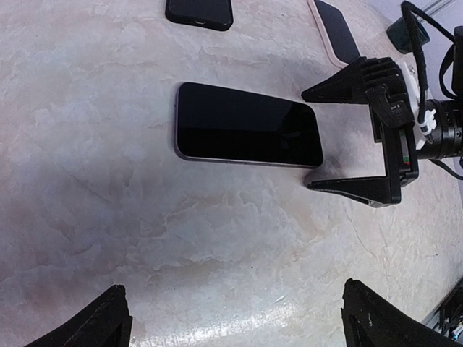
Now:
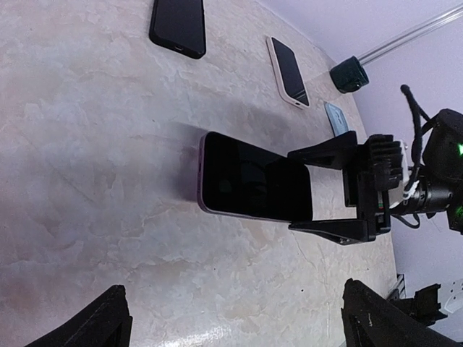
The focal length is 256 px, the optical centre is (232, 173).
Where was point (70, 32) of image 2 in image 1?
[77, 29]
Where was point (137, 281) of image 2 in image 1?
[159, 284]
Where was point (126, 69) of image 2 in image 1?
[141, 55]
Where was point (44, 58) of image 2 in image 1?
[52, 62]
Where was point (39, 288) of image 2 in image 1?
[58, 291]
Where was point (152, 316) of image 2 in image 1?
[176, 320]
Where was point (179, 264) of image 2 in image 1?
[209, 264]
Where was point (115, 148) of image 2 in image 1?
[131, 142]
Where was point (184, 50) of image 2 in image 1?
[207, 24]
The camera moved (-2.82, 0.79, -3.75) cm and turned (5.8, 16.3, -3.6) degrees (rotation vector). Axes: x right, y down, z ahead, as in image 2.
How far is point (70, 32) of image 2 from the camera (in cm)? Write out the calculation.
Match in image 1: (77, 29)
Lens distortion: too large to triangulate
Estimated depth ≈ 18.8 cm
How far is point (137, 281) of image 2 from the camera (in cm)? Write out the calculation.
Match in image 1: (159, 284)
Lens distortion: too large to triangulate
Estimated depth ≈ 17.4 cm
